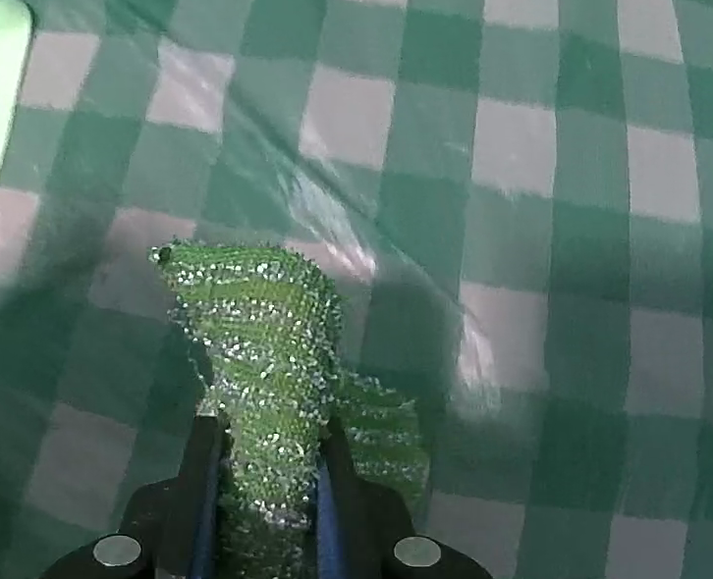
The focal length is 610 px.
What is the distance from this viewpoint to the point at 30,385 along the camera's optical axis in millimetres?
171

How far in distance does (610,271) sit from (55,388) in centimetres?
18.3

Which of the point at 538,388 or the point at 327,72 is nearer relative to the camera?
the point at 538,388

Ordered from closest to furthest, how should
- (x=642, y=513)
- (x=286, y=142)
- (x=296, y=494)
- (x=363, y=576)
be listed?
(x=363, y=576), (x=296, y=494), (x=642, y=513), (x=286, y=142)

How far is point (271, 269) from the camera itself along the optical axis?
0.114 metres

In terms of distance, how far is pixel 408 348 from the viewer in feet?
0.594

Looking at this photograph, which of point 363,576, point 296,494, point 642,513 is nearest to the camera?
point 363,576

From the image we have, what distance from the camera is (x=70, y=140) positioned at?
196mm

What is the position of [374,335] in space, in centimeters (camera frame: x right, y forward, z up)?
(0.6, 18.2, -1.4)

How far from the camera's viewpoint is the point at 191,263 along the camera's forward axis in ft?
0.383

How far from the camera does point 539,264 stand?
0.625 ft

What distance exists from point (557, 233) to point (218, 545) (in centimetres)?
14.8

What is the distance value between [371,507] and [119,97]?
0.176 meters

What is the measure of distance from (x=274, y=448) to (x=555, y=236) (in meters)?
0.131

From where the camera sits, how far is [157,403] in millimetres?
172

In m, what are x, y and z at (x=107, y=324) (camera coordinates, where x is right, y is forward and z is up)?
(-0.078, 0.179, -0.011)

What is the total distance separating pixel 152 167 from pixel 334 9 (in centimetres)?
9.1

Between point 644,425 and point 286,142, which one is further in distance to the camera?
point 286,142

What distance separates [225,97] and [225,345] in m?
0.124

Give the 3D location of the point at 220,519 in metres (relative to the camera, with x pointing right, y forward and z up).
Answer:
(-0.022, 0.095, -0.039)

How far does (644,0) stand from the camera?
215mm

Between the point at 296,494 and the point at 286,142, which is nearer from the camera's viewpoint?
the point at 296,494

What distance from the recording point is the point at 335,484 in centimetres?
9.3
